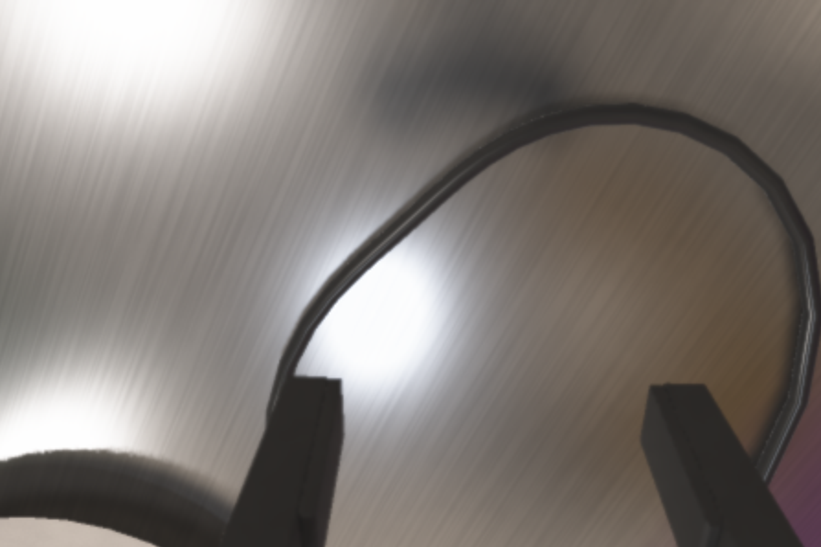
1. What's the offset between my fingertips and the spot at pixel column 607, row 100, per axis of my own frame?
1.4 inches to the right / 1.0 inches up / 3.5 inches forward
